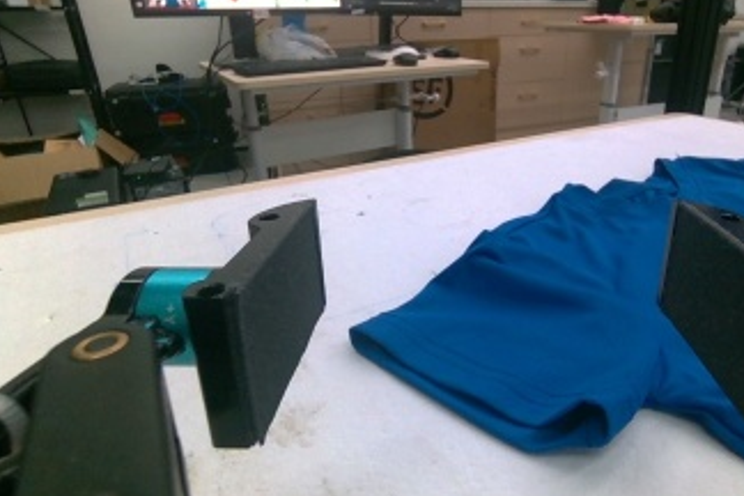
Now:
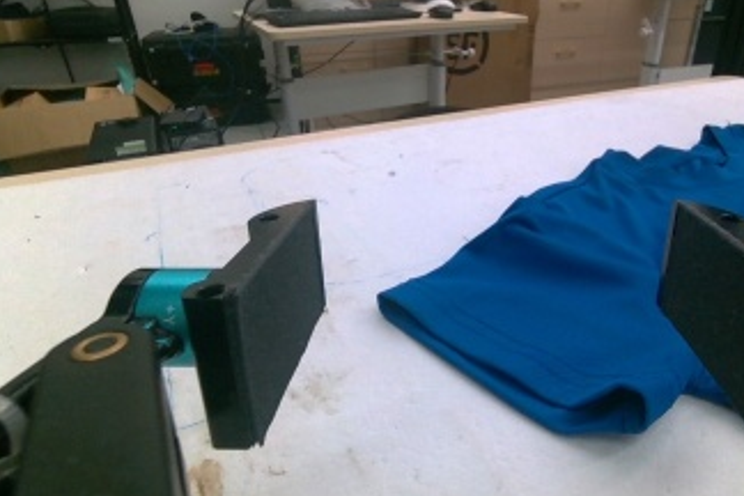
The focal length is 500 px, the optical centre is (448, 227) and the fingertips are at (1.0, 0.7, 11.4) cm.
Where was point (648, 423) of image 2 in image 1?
[610, 437]
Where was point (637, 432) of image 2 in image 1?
[601, 446]
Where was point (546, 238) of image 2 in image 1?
[511, 269]
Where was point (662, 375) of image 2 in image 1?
[623, 390]
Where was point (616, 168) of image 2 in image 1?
[575, 201]
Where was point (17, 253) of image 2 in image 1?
out of view
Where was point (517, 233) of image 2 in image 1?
[483, 264]
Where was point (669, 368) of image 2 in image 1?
[629, 383]
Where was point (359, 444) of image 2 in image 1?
[334, 474]
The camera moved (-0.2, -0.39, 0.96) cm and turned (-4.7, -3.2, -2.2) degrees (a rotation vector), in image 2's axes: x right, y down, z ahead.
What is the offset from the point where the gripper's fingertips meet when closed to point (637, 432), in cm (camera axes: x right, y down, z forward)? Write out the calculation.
Same point in image 1: (601, 446)
Lens distortion: small
Without the rotation = (601, 446) rotated by (4.7, 3.2, 2.2) degrees = (619, 408)
Disparity in y = 408 − 432 = -24 px
Pixels from centre = 408 − 227 = 181 px
Depth = (focal length × move down − pixels from centre × move ahead) / disparity = (500 × (-0.39) − 181 × 0.96) / (-24) = (-195 − 173.76) / (-24) = -368.76 / (-24) = 15.4 cm
Right of the camera = (x − centre x) × depth / focal length = (637 − 448) × 15.4 / 500 = 5.8 cm
Down from the camera = (y − centre y) × depth / focal length = (432 − 227) × 15.4 / 500 = 6.3 cm
From the fingertips = (right, down, depth) − fingertips = (5.8, 6.3, 15.4) − (1.0, 0.7, 11.4) = (4.8, 5.6, 4.0) cm
Would closing now pinch that exact spot? no
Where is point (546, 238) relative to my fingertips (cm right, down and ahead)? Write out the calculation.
Same point in image 1: (511, 269)
Lens distortion: small
Without the rotation = (511, 269) rotated by (4.7, 3.2, 2.2) degrees = (538, 231)
Disparity in x = 538 − 546 = -8 px, too small to triangulate
Estimated depth ≈ 24.3 cm
Right of the camera = (x − centre x) × depth / focal length = (546 − 448) × 24.3 / 500 = 4.8 cm
Down from the camera = (y − centre y) × depth / focal length = (238 − 227) × 24.3 / 500 = 0.5 cm
From the fingertips = (right, down, depth) − fingertips = (4.8, 0.5, 24.3) − (1.0, 0.7, 11.4) = (3.8, -0.2, 12.9) cm
Would closing now pinch that exact spot? no
